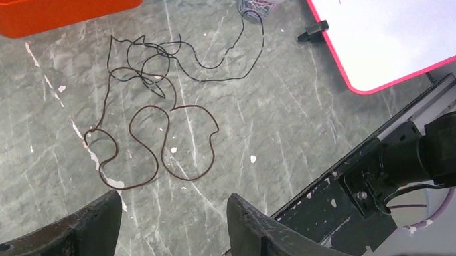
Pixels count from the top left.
what's the forward distance to the whiteboard seen at <384, 40> from the fingertips along the gripper's pointing direction
In mm, please. 297 millimetres.
sideways move needed to align with the whiteboard seen at <384, 40> in mm? Right: 275 millimetres.
